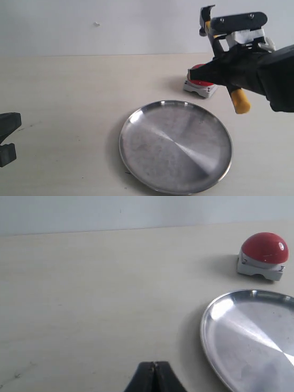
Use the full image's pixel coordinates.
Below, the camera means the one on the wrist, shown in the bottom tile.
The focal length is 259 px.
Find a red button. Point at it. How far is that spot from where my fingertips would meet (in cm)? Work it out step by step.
Where the fingertips would meet: pixel (155, 380), depth ~ 12.0 cm
Red button: pixel (264, 248), depth ~ 51.1 cm
Forward = object depth - fingertip depth = 51.1 - 12.0 = 39.1 cm
Right of the fingertips ~ 21.8 cm
Down from the fingertips ~ -15.5 cm
Straight-line distance = sqrt(forward**2 + right**2 + down**2) = sqrt(39.1**2 + 21.8**2 + (-15.5)**2) = 47.4 cm
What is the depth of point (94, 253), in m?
0.530
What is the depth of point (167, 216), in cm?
63.8
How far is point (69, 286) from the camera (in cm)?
44.5
